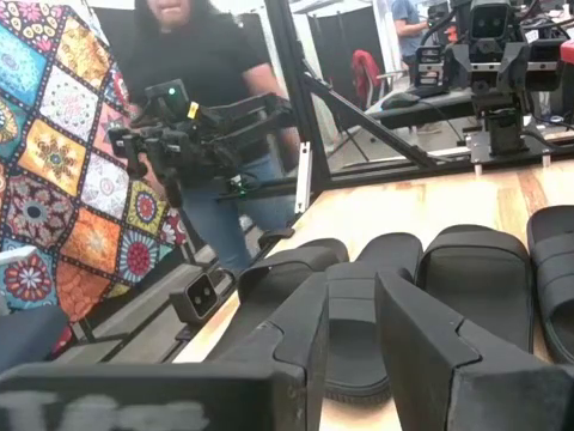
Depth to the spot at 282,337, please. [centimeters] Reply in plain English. 6.7 cm.
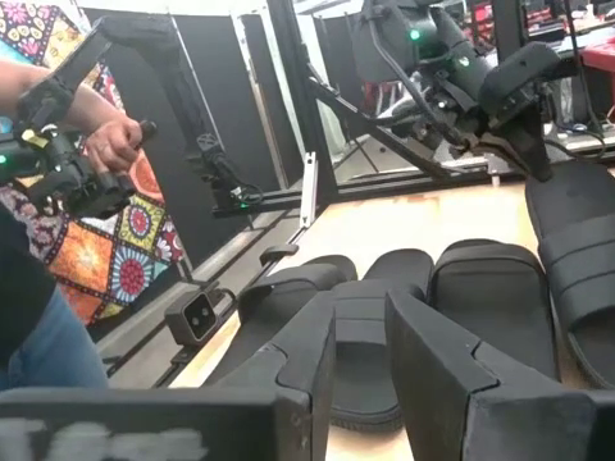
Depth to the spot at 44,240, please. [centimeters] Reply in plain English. 194.0 cm.
